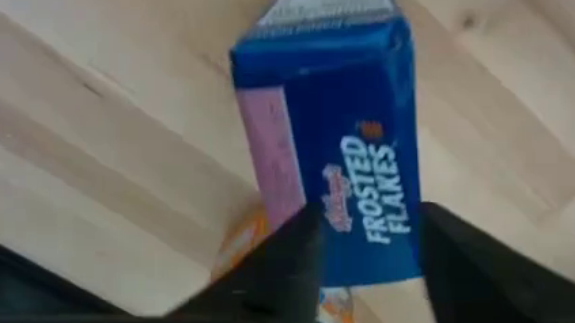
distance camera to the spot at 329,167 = 11 cm.
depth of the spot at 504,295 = 6 cm.
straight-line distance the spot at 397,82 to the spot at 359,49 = 1 cm.
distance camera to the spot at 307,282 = 8 cm.
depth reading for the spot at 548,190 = 24 cm.
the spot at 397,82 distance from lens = 10 cm.
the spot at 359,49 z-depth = 10 cm.
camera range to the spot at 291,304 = 7 cm.
